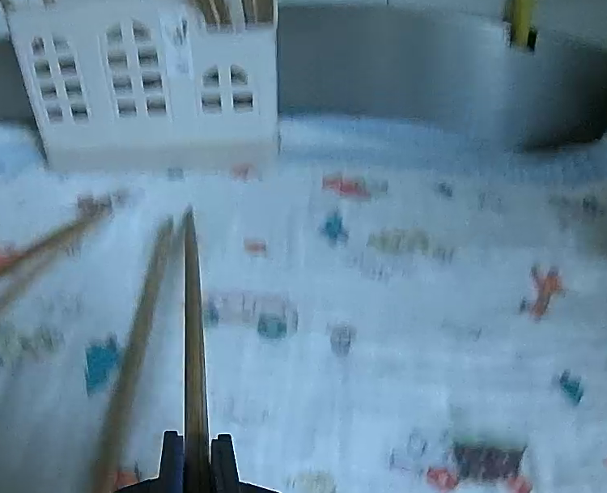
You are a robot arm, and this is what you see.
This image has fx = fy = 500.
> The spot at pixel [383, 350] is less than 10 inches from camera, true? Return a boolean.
True
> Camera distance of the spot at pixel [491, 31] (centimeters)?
38.9 centimeters
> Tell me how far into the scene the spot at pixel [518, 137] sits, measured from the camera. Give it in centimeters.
44.0 centimeters
